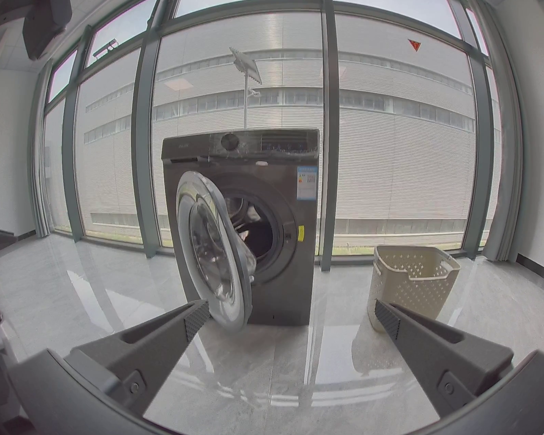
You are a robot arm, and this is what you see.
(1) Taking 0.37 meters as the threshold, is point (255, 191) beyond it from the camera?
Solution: yes
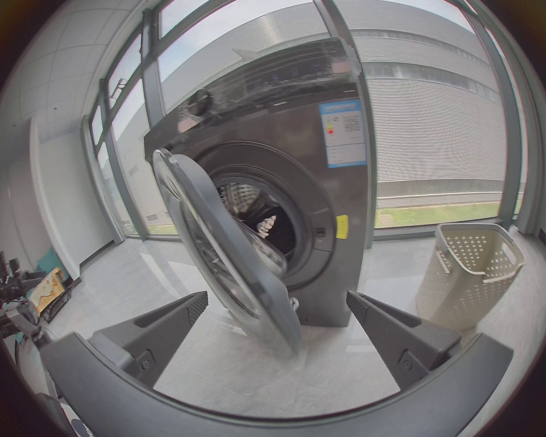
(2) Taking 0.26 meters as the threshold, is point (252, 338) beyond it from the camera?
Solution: yes
